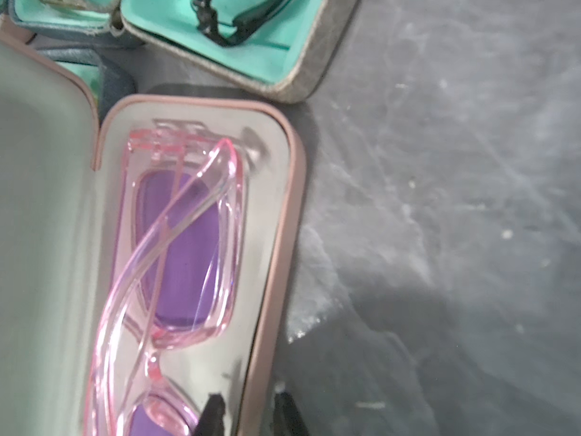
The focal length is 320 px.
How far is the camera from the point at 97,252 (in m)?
0.10

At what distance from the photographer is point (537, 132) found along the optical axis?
8.1 cm

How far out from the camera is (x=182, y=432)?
0.10m

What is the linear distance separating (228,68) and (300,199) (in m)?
0.04

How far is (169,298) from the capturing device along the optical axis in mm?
94

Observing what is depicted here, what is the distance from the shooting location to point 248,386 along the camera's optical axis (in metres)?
0.09

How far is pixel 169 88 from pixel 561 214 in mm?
111

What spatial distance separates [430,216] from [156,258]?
0.08 metres

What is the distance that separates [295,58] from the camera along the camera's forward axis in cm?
8.0

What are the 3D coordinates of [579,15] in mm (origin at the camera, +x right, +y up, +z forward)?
(58, 39, 79)

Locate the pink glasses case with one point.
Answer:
(278, 248)

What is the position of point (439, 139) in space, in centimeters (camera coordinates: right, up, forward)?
(3.5, 1.7, 8.6)

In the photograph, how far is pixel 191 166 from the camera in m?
0.09

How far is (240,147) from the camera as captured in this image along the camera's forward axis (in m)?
0.09

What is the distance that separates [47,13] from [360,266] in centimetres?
14.0
